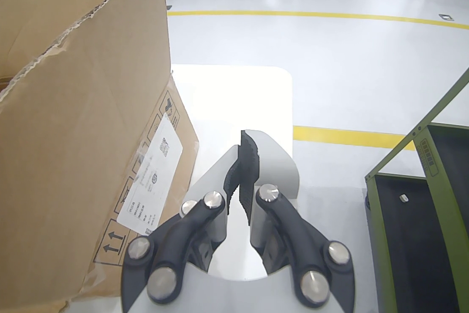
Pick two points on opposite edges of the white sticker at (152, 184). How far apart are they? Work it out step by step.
True size: about 12.6 cm
Edge pixels: (133, 230), (176, 132)
Size in the image = sqrt((176 - 133)^2 + (230 - 132)^2) = 107 px
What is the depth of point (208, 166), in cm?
35.7
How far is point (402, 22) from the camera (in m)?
1.74
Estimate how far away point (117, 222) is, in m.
0.17
